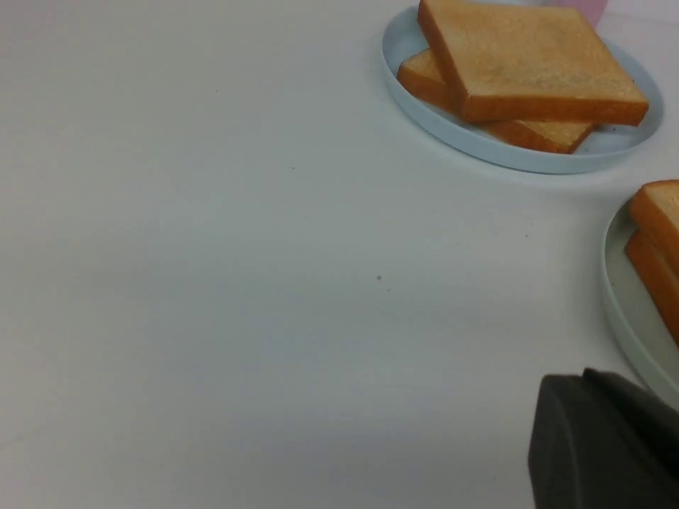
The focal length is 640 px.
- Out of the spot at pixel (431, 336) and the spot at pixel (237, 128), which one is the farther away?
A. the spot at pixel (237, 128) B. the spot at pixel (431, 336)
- A.
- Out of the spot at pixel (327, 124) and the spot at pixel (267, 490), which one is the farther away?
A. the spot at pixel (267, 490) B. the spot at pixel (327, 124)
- B.
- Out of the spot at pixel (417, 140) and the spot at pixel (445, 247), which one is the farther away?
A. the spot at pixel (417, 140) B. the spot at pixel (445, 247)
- A.
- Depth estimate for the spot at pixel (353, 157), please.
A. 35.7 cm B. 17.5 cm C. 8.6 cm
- A.
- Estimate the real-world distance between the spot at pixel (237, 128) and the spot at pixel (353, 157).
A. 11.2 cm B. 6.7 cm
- B.
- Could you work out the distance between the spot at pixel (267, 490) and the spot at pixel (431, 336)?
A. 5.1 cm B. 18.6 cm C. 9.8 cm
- C.
